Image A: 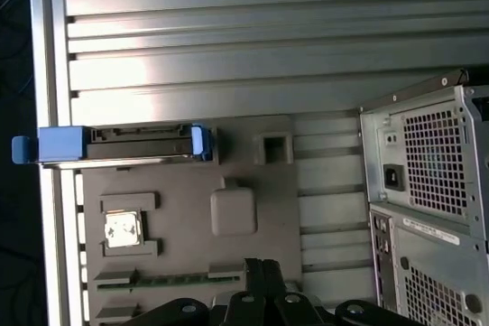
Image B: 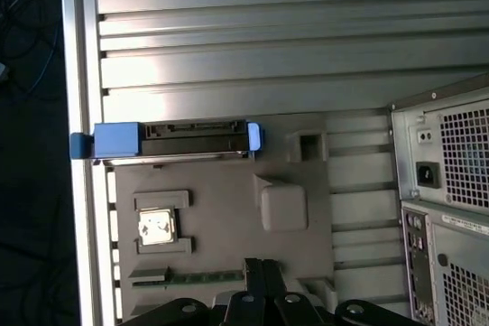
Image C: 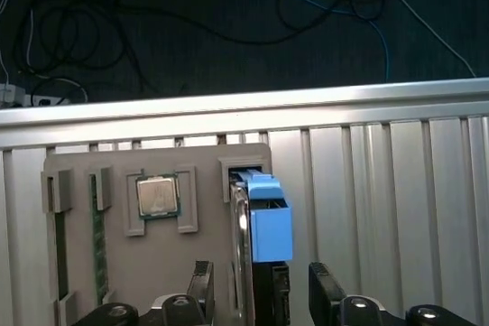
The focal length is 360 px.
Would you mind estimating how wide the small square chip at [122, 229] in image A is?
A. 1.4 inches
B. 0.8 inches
A
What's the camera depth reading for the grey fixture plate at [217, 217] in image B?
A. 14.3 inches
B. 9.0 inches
A
